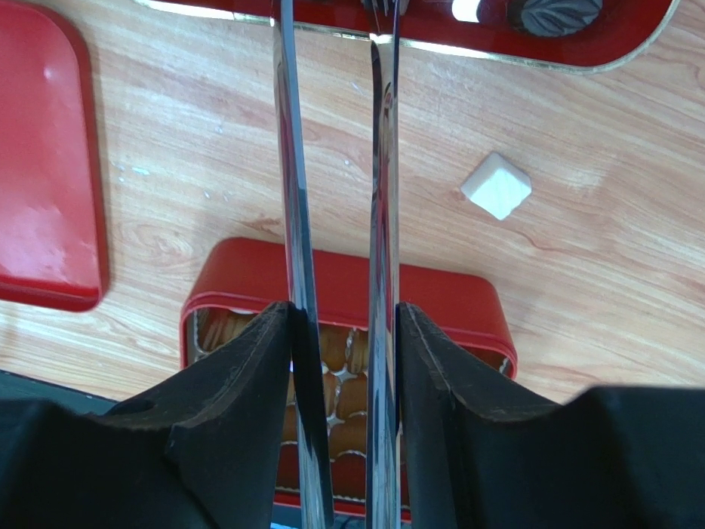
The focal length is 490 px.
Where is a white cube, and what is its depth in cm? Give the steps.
Pixel: (497, 188)
Edge pixels: (476, 168), (518, 204)
Size in the image = √((518 - 476)² + (204 - 168)²) = 55 px
Actual size ≈ 2.9 cm
Depth = focal length × actual size / size in the image = 490 × 2.9 / 55 = 25.8 cm
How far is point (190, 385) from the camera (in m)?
0.083
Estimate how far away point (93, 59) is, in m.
0.239
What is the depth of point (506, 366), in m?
0.268
